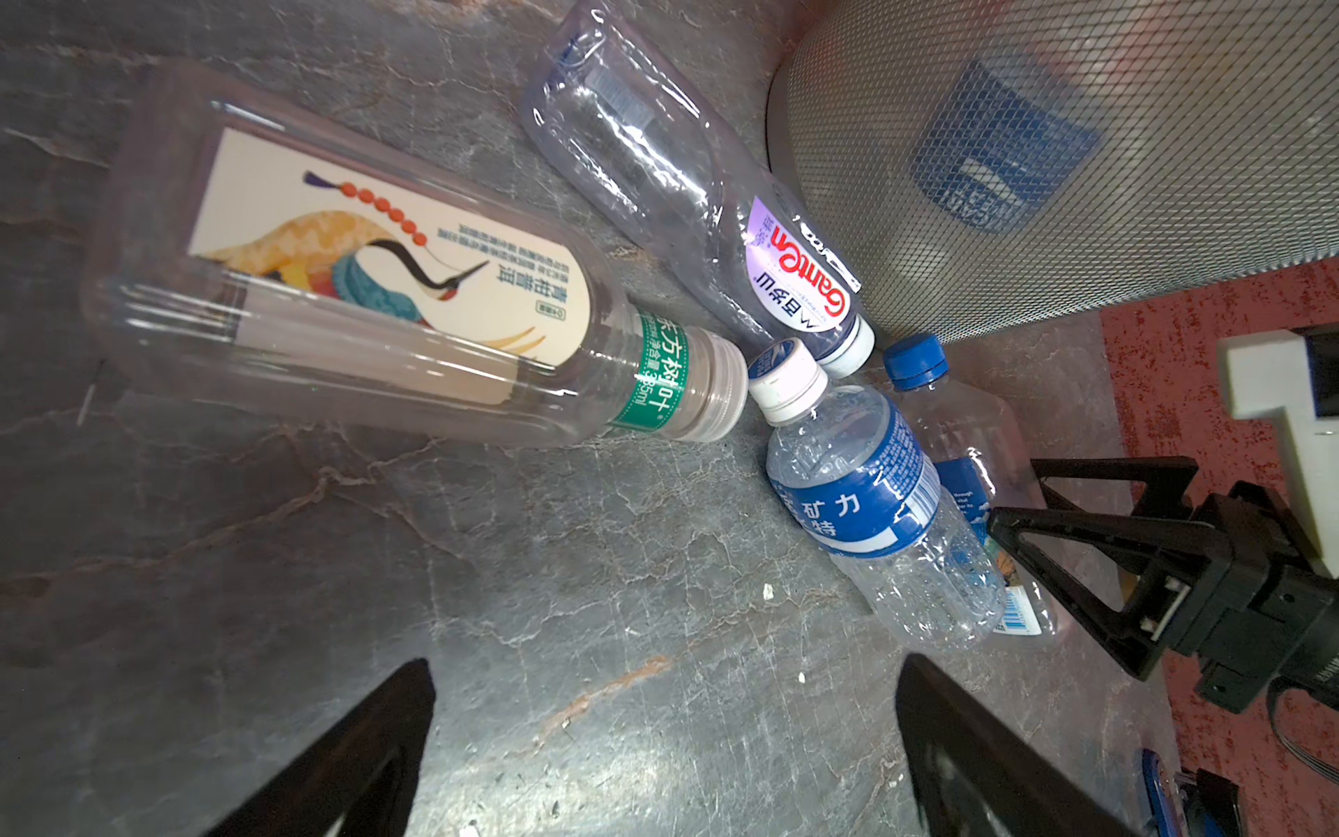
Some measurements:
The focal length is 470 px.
Q: Suppose a coordinate system puts the plastic bottle at pixel (621, 123) at a higher x than the blue-labelled bottle at pixel (853, 475). Toward which image side, left or right, does x increase?
A: left
Q: In this frame rotated by 180 degrees, is the blue-labelled bottle at pixel (853, 475) to the right or left of the plastic bottle at pixel (621, 123)?
A: left
Q: Zoomed in at the bottom of this image and scrolling up, which of the blue-labelled bottle at pixel (853, 475) or the plastic bottle at pixel (621, 123) comes into view first?
A: the blue-labelled bottle
